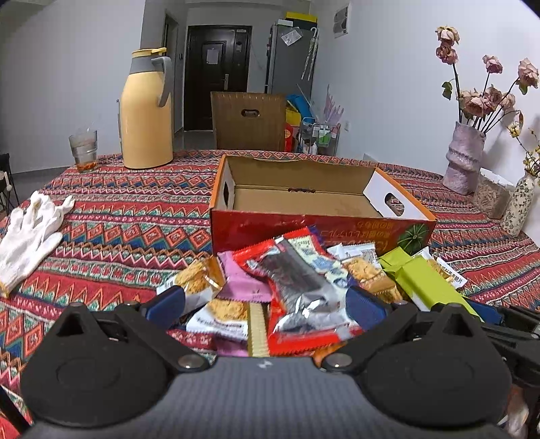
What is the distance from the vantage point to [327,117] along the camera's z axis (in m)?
2.306

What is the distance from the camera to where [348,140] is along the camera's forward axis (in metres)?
1.895

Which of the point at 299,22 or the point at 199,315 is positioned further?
the point at 299,22

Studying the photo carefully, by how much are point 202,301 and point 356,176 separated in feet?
1.377

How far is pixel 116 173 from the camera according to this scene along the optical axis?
54.5 cm

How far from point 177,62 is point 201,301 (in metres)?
4.513

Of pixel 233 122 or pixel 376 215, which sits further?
pixel 233 122

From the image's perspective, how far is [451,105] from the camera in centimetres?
79.1

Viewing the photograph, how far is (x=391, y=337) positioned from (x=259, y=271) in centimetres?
15.4

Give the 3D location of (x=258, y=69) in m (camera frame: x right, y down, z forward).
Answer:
(-0.139, -2.916, 4.057)

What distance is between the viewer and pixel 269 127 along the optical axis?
122.6 cm

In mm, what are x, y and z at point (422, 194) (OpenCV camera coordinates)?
(437, -87, 605)

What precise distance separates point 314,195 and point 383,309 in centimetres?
42.2

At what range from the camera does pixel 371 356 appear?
0.062 meters

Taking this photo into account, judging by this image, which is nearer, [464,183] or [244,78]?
[464,183]

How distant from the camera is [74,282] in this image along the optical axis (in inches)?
9.45

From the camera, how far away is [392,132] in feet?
4.252
